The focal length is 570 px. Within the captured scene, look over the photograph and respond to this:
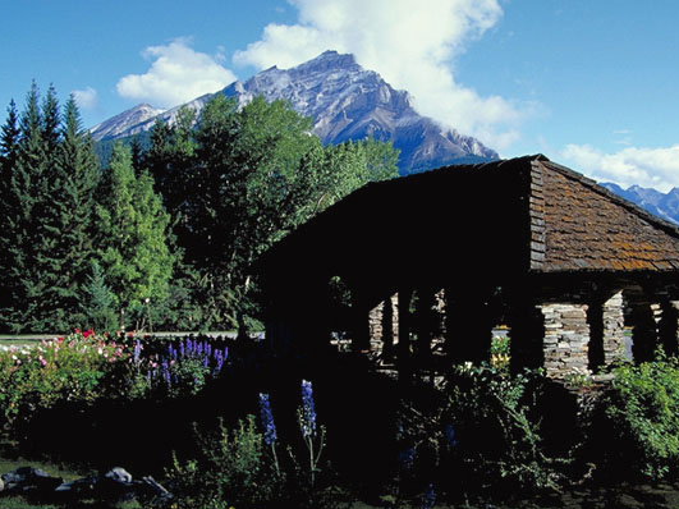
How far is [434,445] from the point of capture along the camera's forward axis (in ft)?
23.0

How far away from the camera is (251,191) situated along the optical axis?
3604 cm

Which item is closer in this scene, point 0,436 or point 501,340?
point 0,436

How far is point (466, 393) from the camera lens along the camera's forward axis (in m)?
7.45

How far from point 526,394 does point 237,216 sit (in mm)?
30236

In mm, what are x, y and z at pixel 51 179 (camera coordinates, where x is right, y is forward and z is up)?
(-15505, 30934, 4034)

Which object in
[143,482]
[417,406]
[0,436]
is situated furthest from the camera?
[0,436]

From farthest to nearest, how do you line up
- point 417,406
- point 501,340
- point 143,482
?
point 501,340
point 417,406
point 143,482

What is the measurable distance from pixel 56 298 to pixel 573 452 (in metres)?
28.1

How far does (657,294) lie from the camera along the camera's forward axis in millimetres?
9392

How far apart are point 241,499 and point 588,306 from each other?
7276 millimetres

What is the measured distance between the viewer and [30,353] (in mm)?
11349

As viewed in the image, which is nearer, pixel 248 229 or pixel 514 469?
pixel 514 469

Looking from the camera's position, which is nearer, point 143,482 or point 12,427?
point 143,482

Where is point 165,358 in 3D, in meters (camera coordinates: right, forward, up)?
(-3.34, 10.97, -2.00)

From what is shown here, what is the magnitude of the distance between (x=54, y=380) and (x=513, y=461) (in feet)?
26.9

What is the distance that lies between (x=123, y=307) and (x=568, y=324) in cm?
2552

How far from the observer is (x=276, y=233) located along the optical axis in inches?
1391

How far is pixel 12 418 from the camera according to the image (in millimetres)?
10335

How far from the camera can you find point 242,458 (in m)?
5.49

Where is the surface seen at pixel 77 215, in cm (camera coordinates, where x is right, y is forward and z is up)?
(-1371, 2999, 204)

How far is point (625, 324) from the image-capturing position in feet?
91.5

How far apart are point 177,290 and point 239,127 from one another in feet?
37.1
